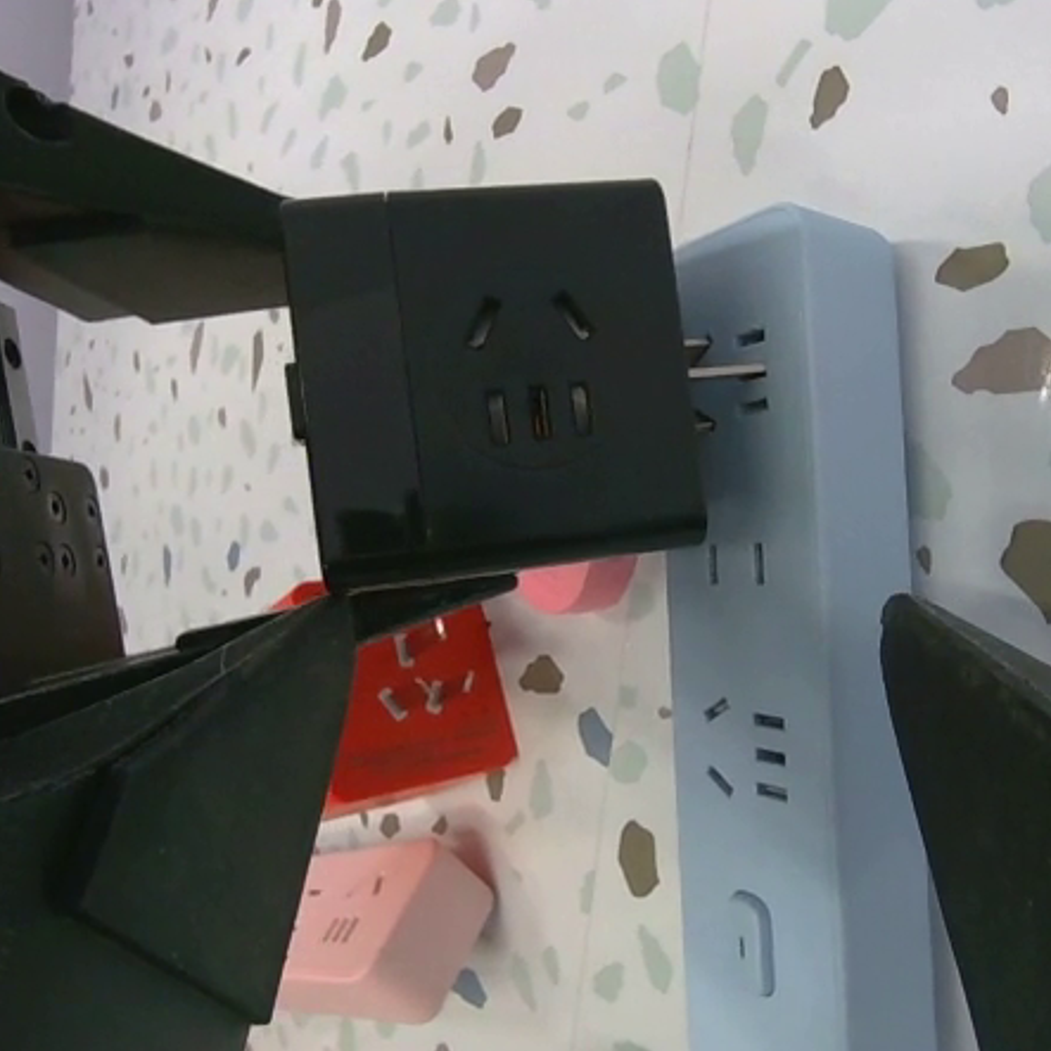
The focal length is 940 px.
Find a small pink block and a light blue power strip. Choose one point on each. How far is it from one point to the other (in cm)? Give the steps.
Small pink block: pixel (582, 587), depth ≈ 23.0 cm
Light blue power strip: pixel (807, 931), depth ≈ 16.4 cm
Gap across the image ≈ 7.0 cm
Depth gap = 23.0 - 16.4 = 6.6 cm
Total distance = √(gap across the image² + depth gap²) = √(7.0² + 6.6²) = 9.6 cm
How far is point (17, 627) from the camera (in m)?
0.15
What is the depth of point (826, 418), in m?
0.16
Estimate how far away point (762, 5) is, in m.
0.21
